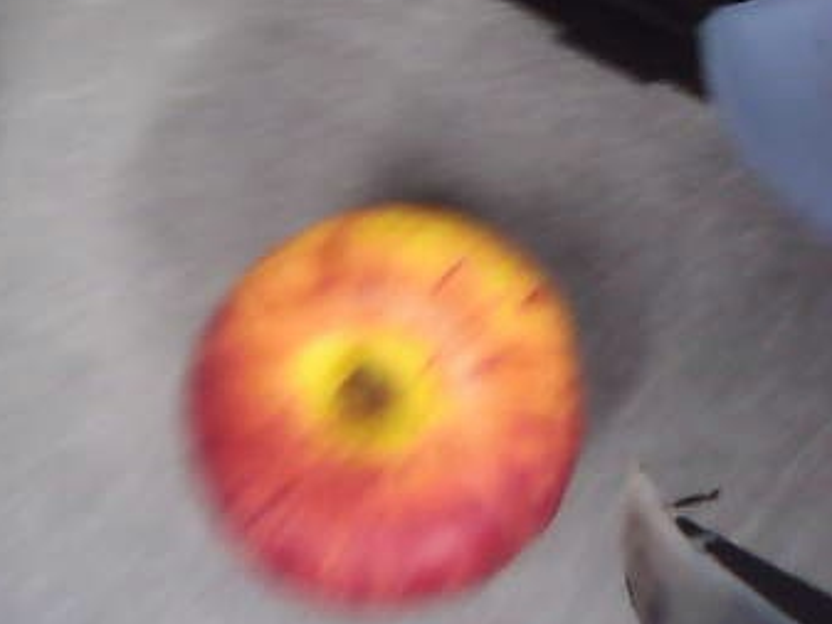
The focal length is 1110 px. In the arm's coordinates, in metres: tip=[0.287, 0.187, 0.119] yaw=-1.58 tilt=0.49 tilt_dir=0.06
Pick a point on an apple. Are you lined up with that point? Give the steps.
Apple: at (388, 408)
Going straight down, the gripper lands at: (272, 503)
Error right in the image: about 0.019 m
Error up in the image: about 0.016 m
Image right, in the arm's axes = (cos(yaw), sin(yaw)) = (cos(-1.58), sin(-1.58)) = (-0.009, -1.000)
Image up, in the arm's axes = (-sin(yaw), cos(yaw)) = (1.000, -0.009)
Move = error right * image right + error up * image up = 0.019 * (-0.009, -1.000) + 0.016 * (1.000, -0.009) = (0.016, -0.019) m
New position = tip + move = (0.287, 0.187) + (0.016, -0.019) = (0.303, 0.168) m
Distance to move = sqrt(0.016^2 + (-0.019)^2) = 0.025 m
Lined up (within 0.02 m)? 0.025 >= 0.02, so no
